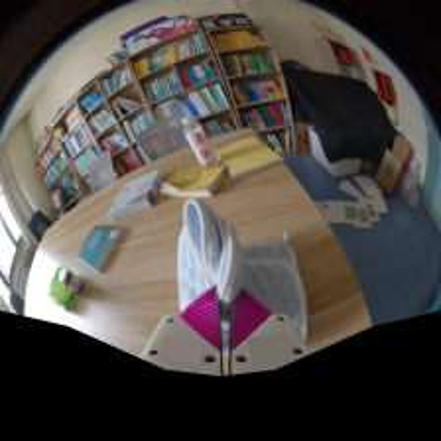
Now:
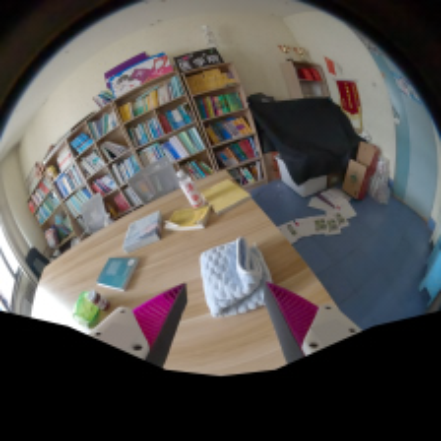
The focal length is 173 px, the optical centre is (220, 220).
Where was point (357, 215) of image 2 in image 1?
[388, 212]
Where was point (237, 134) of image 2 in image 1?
[266, 97]
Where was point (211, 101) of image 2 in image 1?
[239, 60]
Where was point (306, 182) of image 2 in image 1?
[339, 161]
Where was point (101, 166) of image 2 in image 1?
[111, 123]
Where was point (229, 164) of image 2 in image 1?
[255, 127]
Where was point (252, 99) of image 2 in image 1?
[286, 64]
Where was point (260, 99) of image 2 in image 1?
[294, 66]
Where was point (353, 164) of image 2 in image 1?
[389, 154]
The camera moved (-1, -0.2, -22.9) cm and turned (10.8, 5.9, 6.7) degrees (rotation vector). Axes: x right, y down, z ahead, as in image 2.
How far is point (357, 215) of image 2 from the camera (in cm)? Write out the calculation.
Same point in image 1: (388, 212)
Lens distortion: too large to triangulate
Depth by eye ≈ 130.2 cm
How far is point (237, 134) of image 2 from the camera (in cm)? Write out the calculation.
Same point in image 1: (266, 97)
Lens distortion: too large to triangulate
Depth by eye ≈ 192.3 cm
